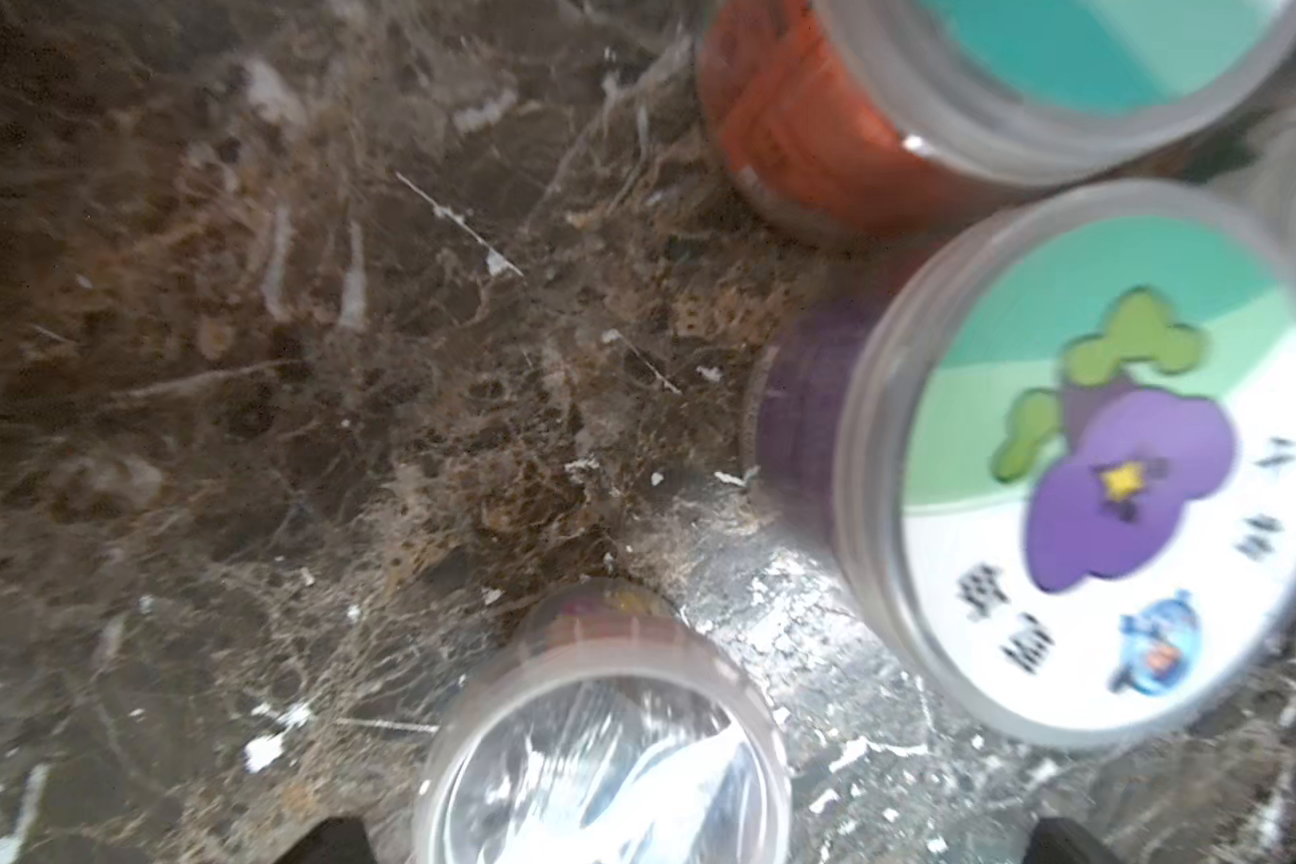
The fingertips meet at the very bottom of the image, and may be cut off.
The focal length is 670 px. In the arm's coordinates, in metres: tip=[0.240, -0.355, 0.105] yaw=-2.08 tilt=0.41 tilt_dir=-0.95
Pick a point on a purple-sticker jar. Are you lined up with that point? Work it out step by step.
Purple-sticker jar: at (1094, 461)
Where the gripper would land: (668, 751)
Offset right in the picture ≈ 0.063 m
Offset up in the picture ≈ 0.052 m
Picture right, in the arm's axes = (cos(yaw), sin(yaw)) = (cos(-2.08), sin(-2.08)) = (-0.487, -0.873)
Picture up, in the arm's axes = (-sin(yaw), cos(yaw)) = (0.873, -0.487)
Move = offset right · picture right + offset up · picture up = 0.063 · (-0.487, -0.873) + 0.052 · (0.873, -0.487) = (0.015, -0.080) m
New position = tip + move = (0.240, -0.355) + (0.015, -0.080) = (0.255, -0.435) m
Distance to move = √(0.015² + (-0.080)²) = 0.081 m
Lined up (within 0.02 m)? 0.081 ≥ 0.02, so no
